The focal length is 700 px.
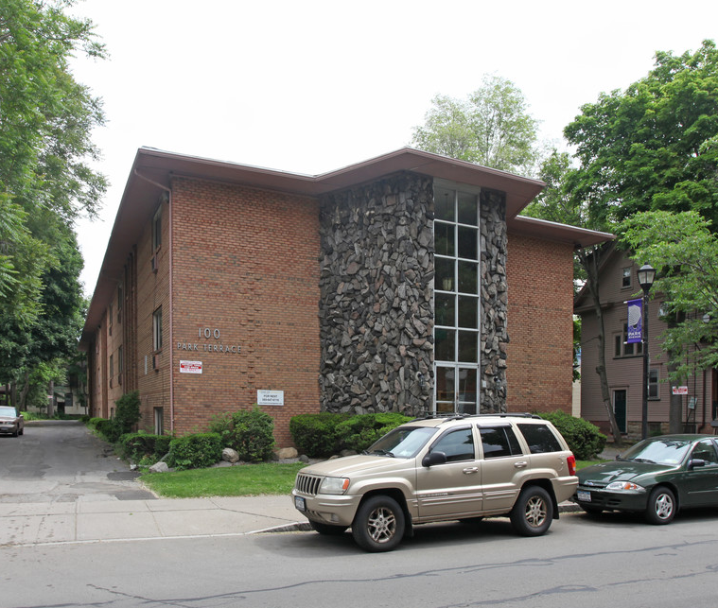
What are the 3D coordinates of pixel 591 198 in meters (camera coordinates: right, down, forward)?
(9.88, -4.50, 29.61)

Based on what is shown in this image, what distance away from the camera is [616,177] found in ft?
91.9

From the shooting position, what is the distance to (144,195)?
786 inches

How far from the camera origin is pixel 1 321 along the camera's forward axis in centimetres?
4072

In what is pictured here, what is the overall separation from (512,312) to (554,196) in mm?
11645

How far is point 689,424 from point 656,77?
14723 millimetres

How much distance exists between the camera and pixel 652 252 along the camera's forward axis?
58.3ft

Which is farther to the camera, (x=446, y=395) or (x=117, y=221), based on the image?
(x=117, y=221)

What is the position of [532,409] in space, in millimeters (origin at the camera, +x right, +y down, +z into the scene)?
(5575, 3410, 22543)

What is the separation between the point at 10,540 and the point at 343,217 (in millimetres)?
12416

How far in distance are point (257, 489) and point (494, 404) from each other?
8.60 meters

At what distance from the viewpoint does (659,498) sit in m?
11.5

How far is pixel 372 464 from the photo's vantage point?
9146mm

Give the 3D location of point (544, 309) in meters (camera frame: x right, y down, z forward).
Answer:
(6.24, 0.19, 23.52)

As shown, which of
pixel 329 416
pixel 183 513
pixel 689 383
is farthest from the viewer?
pixel 689 383

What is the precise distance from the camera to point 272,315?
19.1 meters

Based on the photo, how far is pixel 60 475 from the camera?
655 inches

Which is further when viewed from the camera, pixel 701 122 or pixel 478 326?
pixel 701 122

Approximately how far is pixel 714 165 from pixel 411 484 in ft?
71.1

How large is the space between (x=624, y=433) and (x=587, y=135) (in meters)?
14.6

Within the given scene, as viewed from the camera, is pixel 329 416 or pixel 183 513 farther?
pixel 329 416

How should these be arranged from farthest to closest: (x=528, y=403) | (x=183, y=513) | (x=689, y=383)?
1. (x=689, y=383)
2. (x=528, y=403)
3. (x=183, y=513)

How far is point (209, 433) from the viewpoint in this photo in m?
17.0
